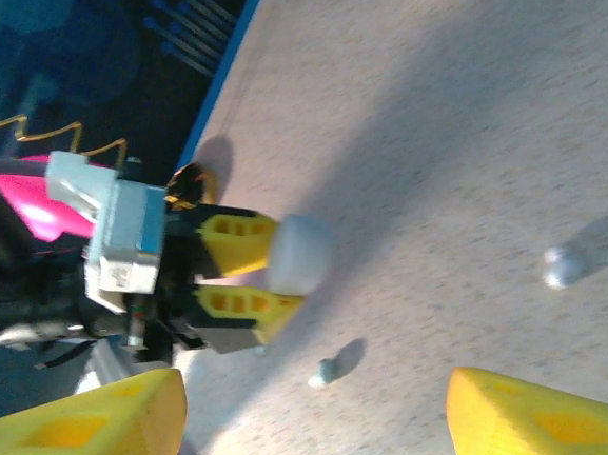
Input: Work out how far the spot at pixel (x=483, y=15) is from the camera's viewpoint.
Output: 357 millimeters
Input: Work out how far the spot at pixel (x=240, y=296) is from the camera's viewpoint.
Output: 236 millimeters
Input: Work out how far the spot at pixel (x=268, y=212) is from the camera's viewpoint.
Output: 496 millimeters
Input: Work out how far the spot at pixel (x=235, y=47) is from the camera's viewpoint.
Output: 760 millimeters
Input: Work out how far the spot at pixel (x=450, y=52) is from the camera's viewpoint.
Output: 370 millimeters
Input: Work out how far the spot at pixel (x=6, y=437) is from the camera's viewpoint.
Output: 62 millimeters
Input: distance camera the spot at pixel (x=607, y=99)
Output: 263 millimeters
Input: What's the spatial distance between the spot at pixel (x=607, y=99) and the spot at pixel (x=450, y=52)?
Output: 146 millimeters
